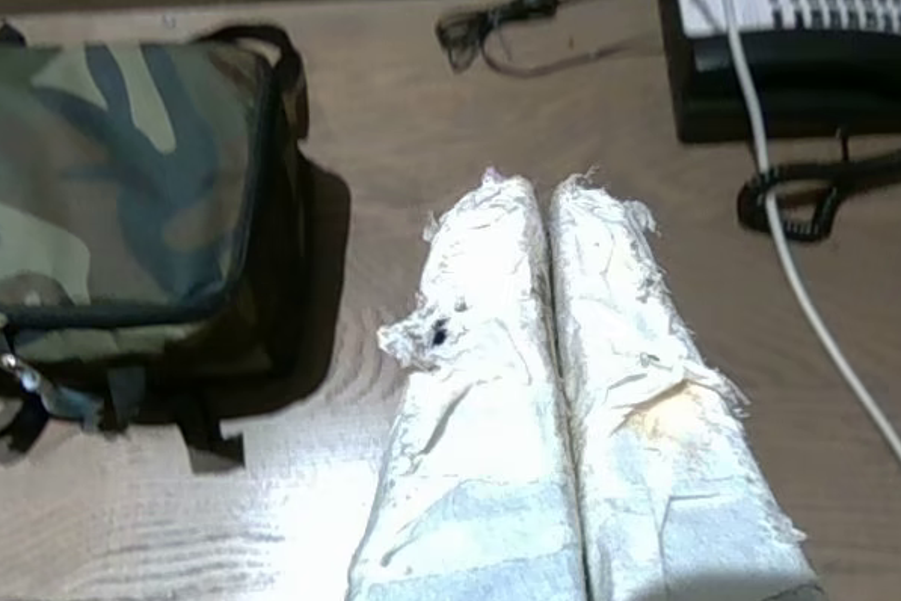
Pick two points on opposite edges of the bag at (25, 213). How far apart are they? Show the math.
Real span ≈ 29.5 cm
Endpoints: (25, 46), (25, 447)
Span in pixels = 447 − 46 = 401 px
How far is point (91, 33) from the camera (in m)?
0.869
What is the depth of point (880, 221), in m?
0.764
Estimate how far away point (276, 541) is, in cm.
68.9
